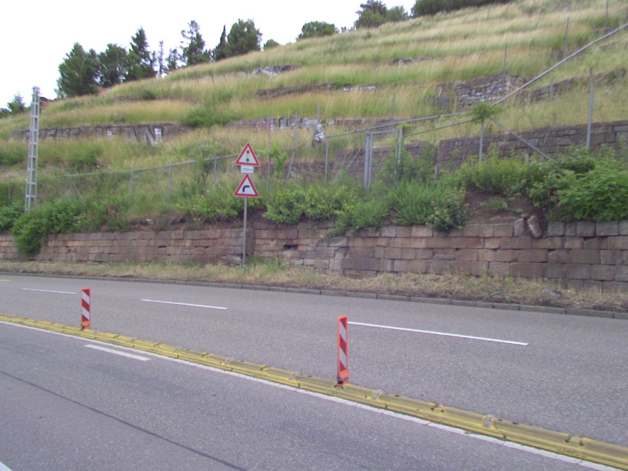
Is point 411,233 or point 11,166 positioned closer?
point 411,233

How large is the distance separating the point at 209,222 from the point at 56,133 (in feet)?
81.9

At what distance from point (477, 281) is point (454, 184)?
112 inches

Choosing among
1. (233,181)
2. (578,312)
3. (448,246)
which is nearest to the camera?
(578,312)

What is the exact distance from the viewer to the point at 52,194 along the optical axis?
2383cm

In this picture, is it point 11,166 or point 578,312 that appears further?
point 11,166

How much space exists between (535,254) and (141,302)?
361 inches

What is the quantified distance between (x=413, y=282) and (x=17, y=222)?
19.9m

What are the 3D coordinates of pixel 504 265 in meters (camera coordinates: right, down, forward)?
(4.17, 0.63, 10.57)

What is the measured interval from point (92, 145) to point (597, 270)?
2975 centimetres

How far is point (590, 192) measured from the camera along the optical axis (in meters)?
9.37

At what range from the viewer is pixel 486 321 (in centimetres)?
831

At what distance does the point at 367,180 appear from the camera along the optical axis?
48.8 feet

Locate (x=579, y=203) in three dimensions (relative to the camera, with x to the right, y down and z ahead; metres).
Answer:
(5.21, -0.62, 9.51)

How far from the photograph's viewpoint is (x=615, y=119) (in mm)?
12456

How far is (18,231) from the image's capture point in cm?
2239

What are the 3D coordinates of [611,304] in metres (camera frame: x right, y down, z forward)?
(5.38, 1.22, 8.76)

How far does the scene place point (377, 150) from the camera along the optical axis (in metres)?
17.4

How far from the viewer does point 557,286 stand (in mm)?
9829

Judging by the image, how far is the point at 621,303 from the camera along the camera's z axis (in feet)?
28.7

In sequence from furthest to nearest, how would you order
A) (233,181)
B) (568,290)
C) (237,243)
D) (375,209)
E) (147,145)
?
(147,145)
(233,181)
(237,243)
(375,209)
(568,290)

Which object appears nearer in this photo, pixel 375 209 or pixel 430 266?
pixel 430 266

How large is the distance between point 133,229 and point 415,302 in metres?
12.5
